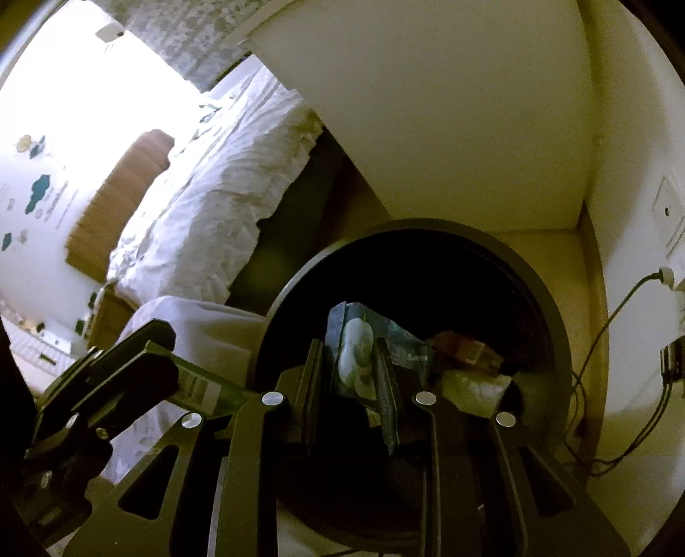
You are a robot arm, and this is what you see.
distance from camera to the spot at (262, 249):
25.9 in
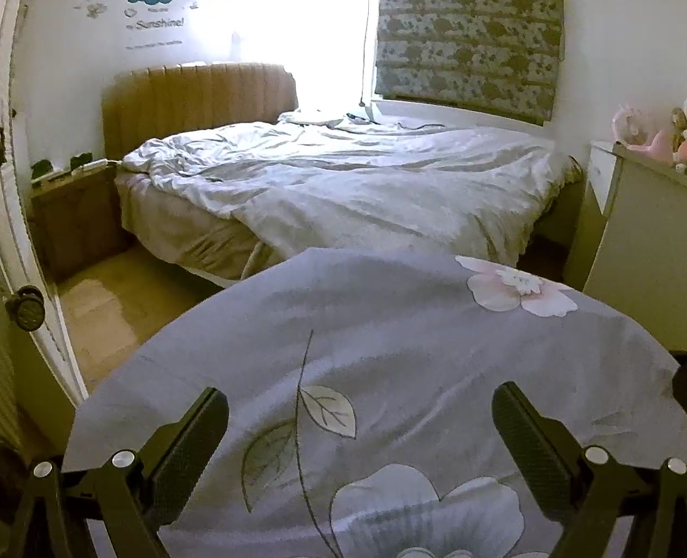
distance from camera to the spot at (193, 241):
39.1 in
